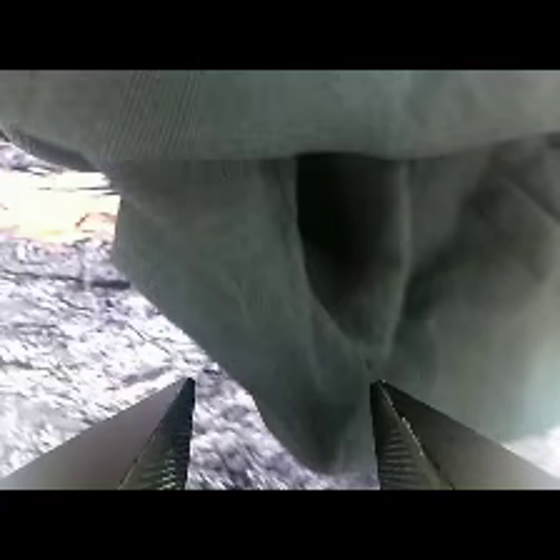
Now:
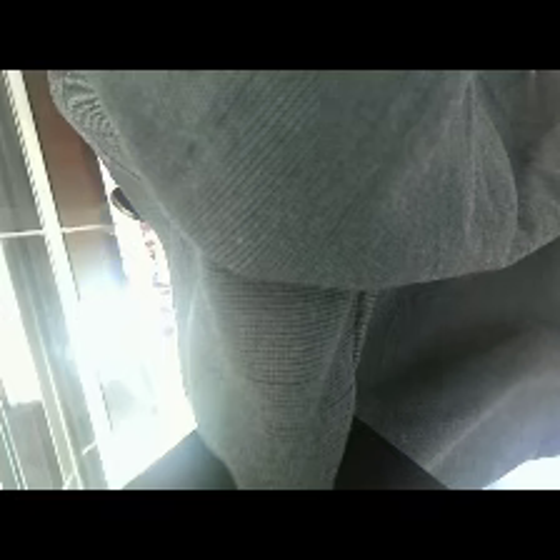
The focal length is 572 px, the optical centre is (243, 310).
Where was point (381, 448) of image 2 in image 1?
on the gripper
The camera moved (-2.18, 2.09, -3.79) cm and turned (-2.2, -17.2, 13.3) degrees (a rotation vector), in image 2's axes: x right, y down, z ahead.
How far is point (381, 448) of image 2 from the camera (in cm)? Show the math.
Match in image 1: it moves with the camera, so can't triangulate
Estimated depth ~ 11.5 cm
